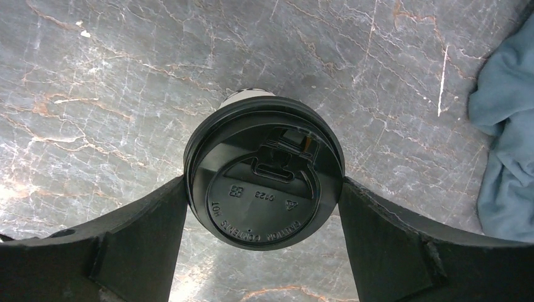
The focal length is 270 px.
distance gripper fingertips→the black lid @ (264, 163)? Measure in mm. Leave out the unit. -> 19
